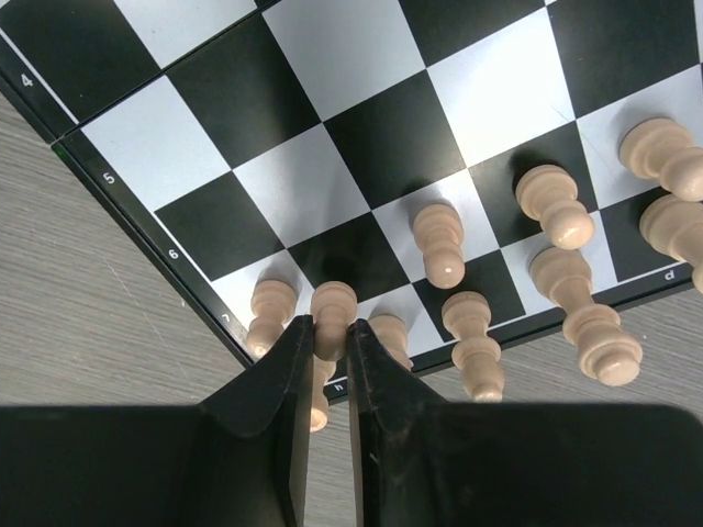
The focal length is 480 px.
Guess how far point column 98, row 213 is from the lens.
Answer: roughly 17.1cm
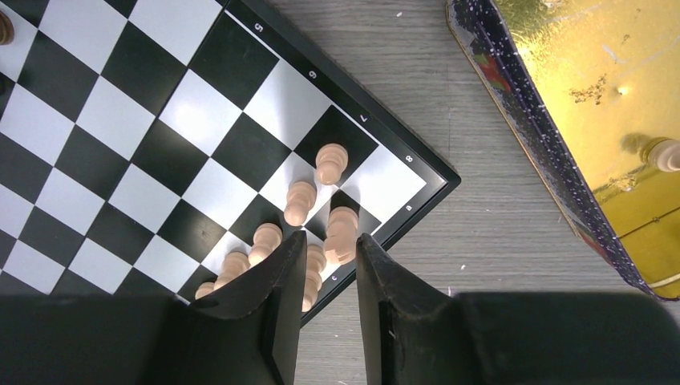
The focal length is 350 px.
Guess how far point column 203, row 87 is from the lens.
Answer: roughly 16.9cm
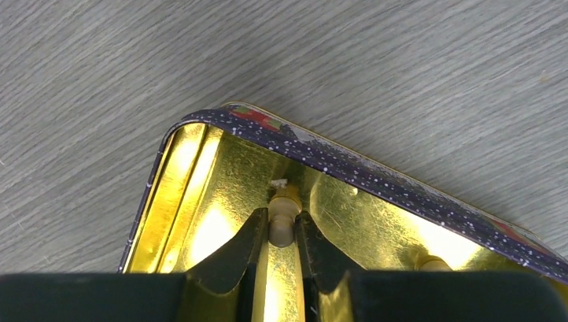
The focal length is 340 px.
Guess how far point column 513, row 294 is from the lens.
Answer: roughly 3.1cm
